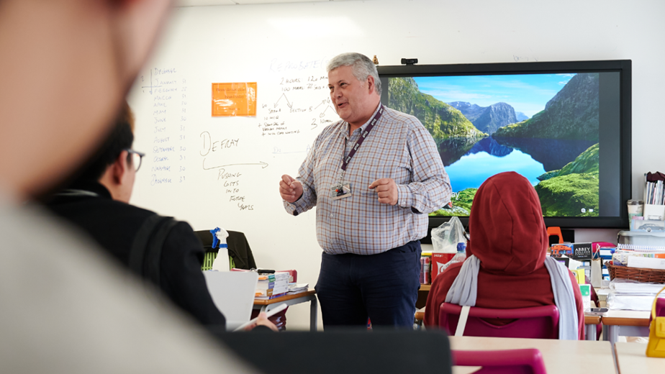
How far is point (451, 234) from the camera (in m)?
3.19
